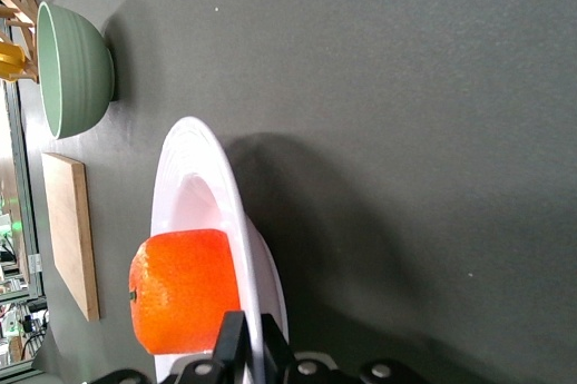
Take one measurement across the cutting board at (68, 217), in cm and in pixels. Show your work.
Physical span ≈ 24.5 cm
Endpoints: (62, 156), (77, 302)
Span in the image = √((77 - 62)² + (302 - 156)²) = 147 px
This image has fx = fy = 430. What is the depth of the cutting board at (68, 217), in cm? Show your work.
Distance = focal length × physical span / span in the image = 430 × 24.5 / 147 = 71.7 cm
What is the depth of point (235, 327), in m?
0.147
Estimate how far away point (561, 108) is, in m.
0.112
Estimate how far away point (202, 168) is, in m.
0.216
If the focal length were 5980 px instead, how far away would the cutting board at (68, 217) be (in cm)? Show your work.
Distance = focal length × physical span / span in the image = 5980 × 24.5 / 147 = 996.7 cm
